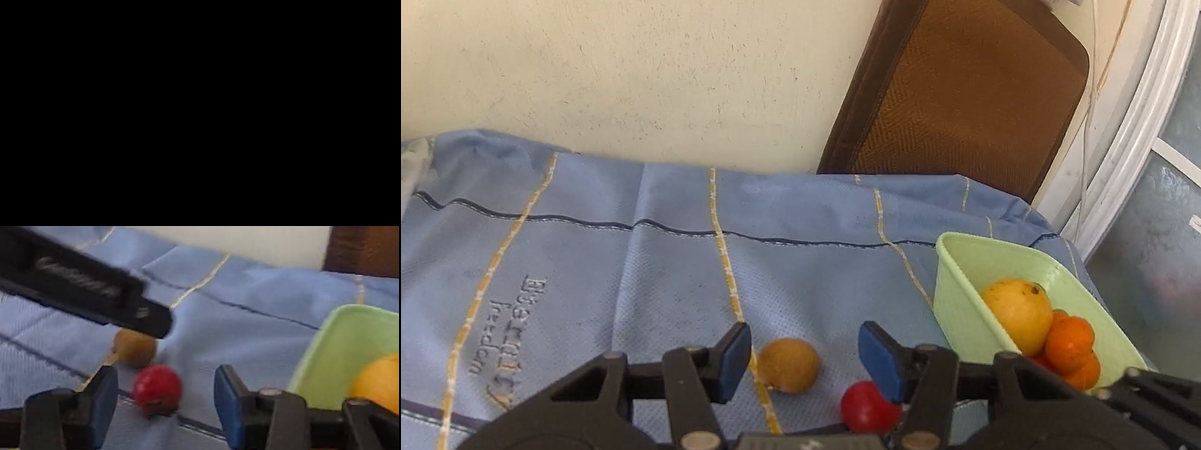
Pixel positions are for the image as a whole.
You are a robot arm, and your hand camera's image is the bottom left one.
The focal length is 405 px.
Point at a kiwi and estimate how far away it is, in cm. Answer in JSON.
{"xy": [138, 346], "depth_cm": 25.0}
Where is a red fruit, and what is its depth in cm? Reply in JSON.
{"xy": [157, 390], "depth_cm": 21.1}
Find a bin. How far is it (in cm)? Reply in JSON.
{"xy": [336, 344], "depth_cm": 23.0}
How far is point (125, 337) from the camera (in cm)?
25.4
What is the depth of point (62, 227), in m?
0.50
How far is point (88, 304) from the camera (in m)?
0.14
